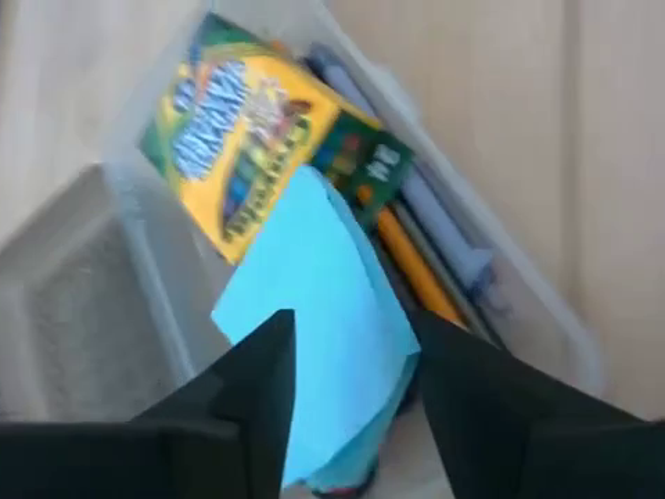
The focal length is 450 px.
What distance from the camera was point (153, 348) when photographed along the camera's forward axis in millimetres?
223

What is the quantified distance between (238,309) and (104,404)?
0.408 feet

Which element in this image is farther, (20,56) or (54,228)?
(20,56)

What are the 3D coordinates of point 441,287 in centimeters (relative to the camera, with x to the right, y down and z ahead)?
(3.5, 1.2, 14.8)

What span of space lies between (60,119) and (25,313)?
0.14 m

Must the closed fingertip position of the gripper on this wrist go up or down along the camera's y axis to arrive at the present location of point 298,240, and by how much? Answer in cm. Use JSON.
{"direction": "up", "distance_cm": 2.3}

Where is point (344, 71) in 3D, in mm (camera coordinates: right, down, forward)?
(5, -76, 191)

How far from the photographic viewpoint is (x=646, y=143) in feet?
0.46

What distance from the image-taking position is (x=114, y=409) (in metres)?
0.23

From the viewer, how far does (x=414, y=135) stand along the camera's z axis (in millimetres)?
177

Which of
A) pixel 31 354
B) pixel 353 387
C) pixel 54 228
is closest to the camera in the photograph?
pixel 353 387

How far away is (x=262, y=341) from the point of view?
0.283ft

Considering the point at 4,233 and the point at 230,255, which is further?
the point at 4,233

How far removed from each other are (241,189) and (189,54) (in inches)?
2.80

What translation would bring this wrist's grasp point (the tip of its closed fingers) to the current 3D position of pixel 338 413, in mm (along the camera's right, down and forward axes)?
(-4, 31, 31)

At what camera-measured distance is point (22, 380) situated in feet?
0.81

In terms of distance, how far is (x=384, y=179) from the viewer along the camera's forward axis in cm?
15.4

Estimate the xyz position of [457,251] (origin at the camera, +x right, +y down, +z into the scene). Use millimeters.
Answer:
(41, 1, 150)

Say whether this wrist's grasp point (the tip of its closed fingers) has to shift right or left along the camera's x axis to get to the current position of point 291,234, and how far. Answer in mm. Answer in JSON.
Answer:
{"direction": "left", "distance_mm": 20}

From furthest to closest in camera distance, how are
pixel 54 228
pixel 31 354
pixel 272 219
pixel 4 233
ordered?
pixel 4 233 → pixel 54 228 → pixel 31 354 → pixel 272 219

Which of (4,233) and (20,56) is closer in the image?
(4,233)

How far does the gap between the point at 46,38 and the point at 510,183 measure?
1.209 ft

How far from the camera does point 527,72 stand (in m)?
0.16

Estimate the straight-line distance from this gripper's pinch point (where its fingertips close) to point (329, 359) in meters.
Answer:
0.04

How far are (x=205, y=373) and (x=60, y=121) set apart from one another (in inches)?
12.51

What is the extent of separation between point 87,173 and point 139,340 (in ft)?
0.41

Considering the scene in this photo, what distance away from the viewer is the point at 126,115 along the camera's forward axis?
0.27 metres
